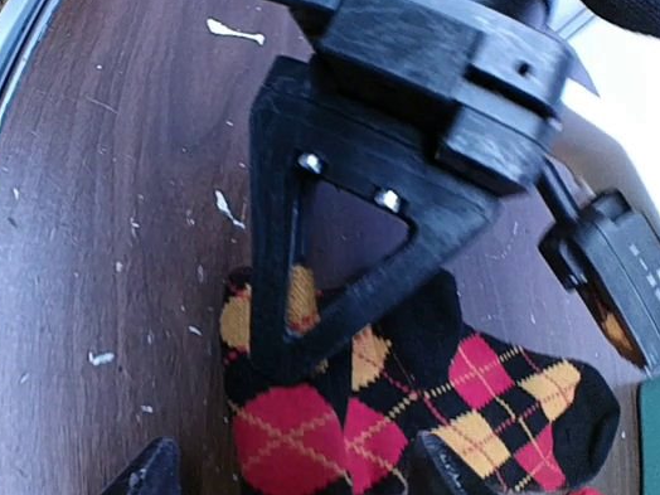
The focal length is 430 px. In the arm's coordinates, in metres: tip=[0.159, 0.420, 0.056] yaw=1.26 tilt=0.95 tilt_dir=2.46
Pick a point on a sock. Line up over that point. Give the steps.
Sock: pixel (287, 426)
Going straight down, the gripper lands at: (265, 457)
Offset right in the picture ≈ 0.006 m
Offset up in the picture ≈ 0.008 m
Picture right, in the arm's axes = (cos(yaw), sin(yaw)) = (cos(1.26), sin(1.26)) = (0.306, 0.952)
Picture up, in the arm's axes = (-sin(yaw), cos(yaw)) = (-0.952, 0.306)
Move = offset right × picture right + offset up × picture up = 0.006 × (0.306, 0.952) + 0.008 × (-0.952, 0.306) = (-0.006, 0.008) m
Goal = tip + move = (0.159, 0.420) + (-0.006, 0.008) = (0.153, 0.428) m
Length of the move = √((-0.006)² + 0.008²) = 0.010 m
Lined up to begin with (within 0.02 m)? 0.010 < 0.02, so yes
